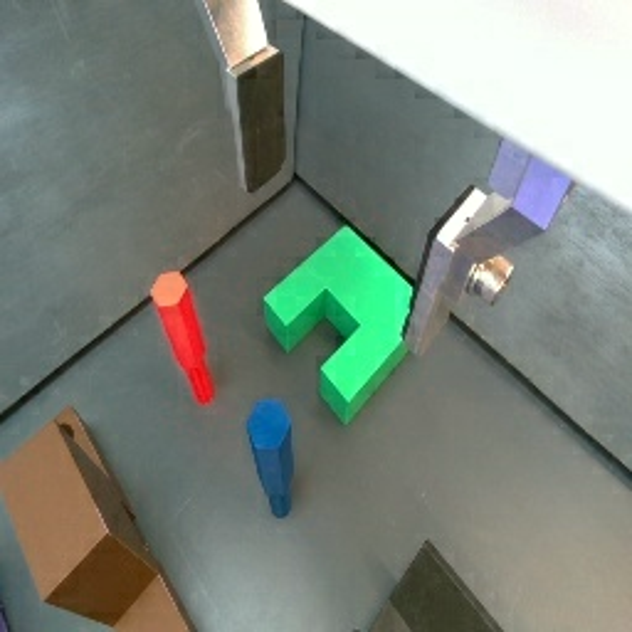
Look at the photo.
1. If the tan block at (75,527) is handed over to where the red peg at (183,334) sits, which way does it travel in the image, right or left?
Right
2. Looking from the camera, where would a wedge on the tan block at (75,527) stop it from drifting sideways into the blue peg at (272,460), right or left?
Right
